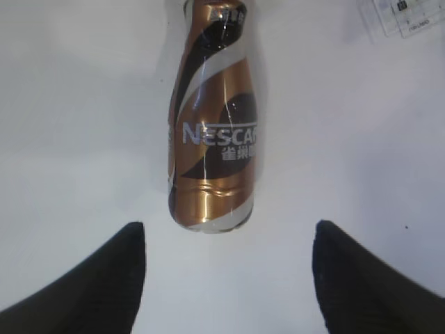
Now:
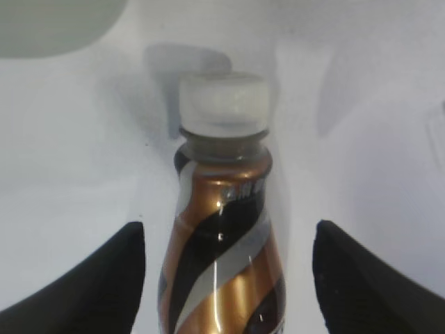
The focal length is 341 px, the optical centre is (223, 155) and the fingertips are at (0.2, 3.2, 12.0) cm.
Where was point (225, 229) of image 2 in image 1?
[211, 39]
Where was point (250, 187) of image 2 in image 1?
[228, 14]
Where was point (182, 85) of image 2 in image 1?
out of view
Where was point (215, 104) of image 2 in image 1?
out of view
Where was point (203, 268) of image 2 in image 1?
[196, 68]
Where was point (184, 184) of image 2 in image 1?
[188, 18]
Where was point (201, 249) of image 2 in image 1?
[196, 54]
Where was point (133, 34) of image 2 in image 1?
out of view
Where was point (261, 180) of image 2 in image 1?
[236, 14]
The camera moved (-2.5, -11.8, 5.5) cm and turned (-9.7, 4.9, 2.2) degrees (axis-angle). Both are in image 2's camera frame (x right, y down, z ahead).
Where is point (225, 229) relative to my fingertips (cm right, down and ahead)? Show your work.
Same point in image 1: (211, 39)
Lens distortion: small
Without the rotation = (211, 39) rotated by (9.7, -4.9, -2.2) degrees = (173, -30)
Shift in y = -30 - 229 = -259 px
Pixels from centre = -30 - 155 = -185 px
Depth = (focal length · move down - pixels from centre · move ahead) / shift = (341 · (-11.8) - (-185) · 5.5) / (-259) = (-4023.8 - (-1017.5)) / (-259) = -3006.3 / (-259) = 11.6 cm
Right of the camera = (x - centre x) · depth / focal length = (225 - 223) · 11.6 / 341 = 0.1 cm
Down from the camera = (y - centre y) · depth / focal length = (229 - 155) · 11.6 / 341 = 2.5 cm
Offset = (right, down, depth) - fingertips = (0.1, 2.5, 11.6) - (0.2, 3.2, 12.0) = (-0.1, -0.7, -0.4) cm
Between the fingers? yes
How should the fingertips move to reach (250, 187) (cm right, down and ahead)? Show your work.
Same point in image 1: (228, 14)
Lens distortion: small
Without the rotation = (228, 14) rotated by (9.7, -4.9, -2.2) degrees = (191, -60)
Shift in y = -60 - 187 = -247 px
Pixels from centre = -60 - 155 = -215 px
Depth = (focal length · move down - pixels from centre · move ahead) / shift = (341 · (-11.8) - (-215) · 5.5) / (-247) = (-4023.8 - (-1182.5)) / (-247) = -2841.3 / (-247) = 11.5 cm
Right of the camera = (x - centre x) · depth / focal length = (250 - 223) · 11.5 / 341 = 0.9 cm
Down from the camera = (y - centre y) · depth / focal length = (187 - 155) · 11.5 / 341 = 1.1 cm
Offset = (right, down, depth) - fingertips = (0.9, 1.1, 11.5) - (0.2, 3.2, 12.0) = (0.7, -2.1, -0.5) cm
Between the fingers? no
